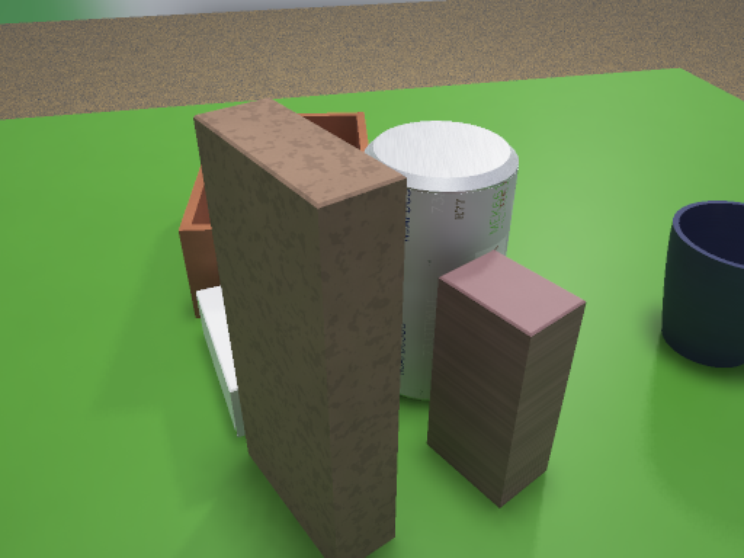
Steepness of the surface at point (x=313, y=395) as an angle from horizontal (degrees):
90
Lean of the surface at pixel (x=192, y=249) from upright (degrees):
0
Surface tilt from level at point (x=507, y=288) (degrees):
0
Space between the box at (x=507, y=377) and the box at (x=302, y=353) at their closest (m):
0.041
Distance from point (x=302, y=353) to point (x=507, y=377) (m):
0.081
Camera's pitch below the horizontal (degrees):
35
